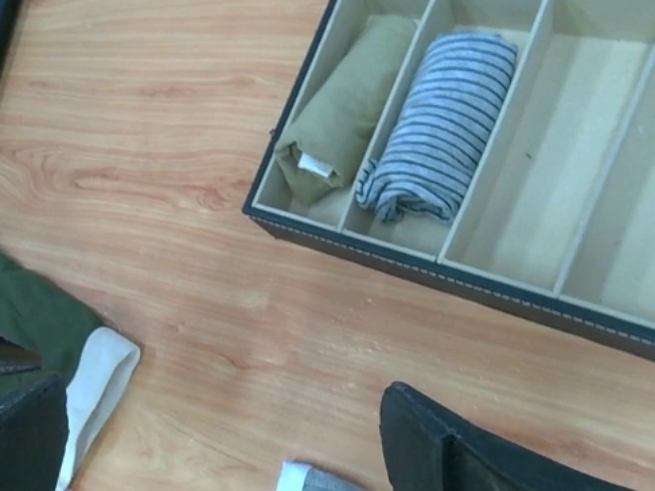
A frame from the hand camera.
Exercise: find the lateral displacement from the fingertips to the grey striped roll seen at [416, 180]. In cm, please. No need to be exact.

Right by 9 cm

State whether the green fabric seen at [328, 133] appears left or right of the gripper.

Right

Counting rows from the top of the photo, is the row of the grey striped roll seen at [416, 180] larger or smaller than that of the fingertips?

Smaller

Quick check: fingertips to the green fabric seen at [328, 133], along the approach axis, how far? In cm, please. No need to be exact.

21 cm

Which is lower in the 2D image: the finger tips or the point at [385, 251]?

The finger tips

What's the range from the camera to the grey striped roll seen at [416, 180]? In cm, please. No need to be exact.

30 cm

